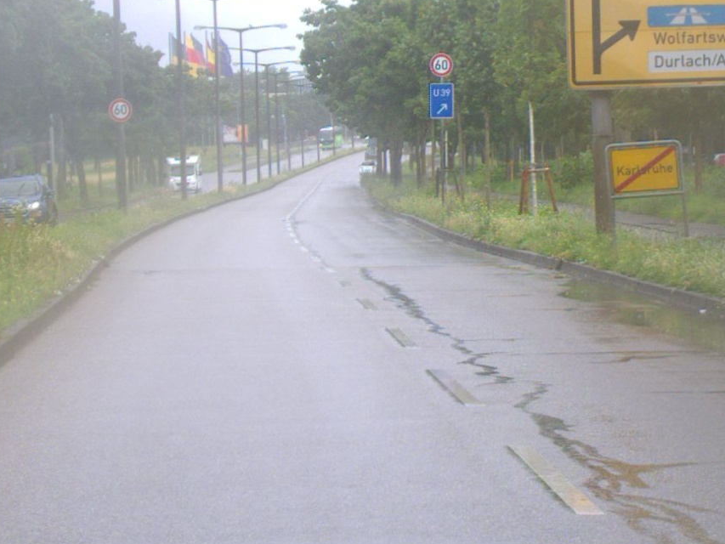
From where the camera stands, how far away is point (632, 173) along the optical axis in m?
38.6

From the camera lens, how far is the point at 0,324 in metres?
23.3

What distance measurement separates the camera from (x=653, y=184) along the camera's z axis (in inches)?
1533

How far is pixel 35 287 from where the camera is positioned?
28729 millimetres

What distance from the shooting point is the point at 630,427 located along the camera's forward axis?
38753 mm

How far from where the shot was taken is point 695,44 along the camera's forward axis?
43565 mm

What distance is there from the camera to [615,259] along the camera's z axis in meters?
39.1
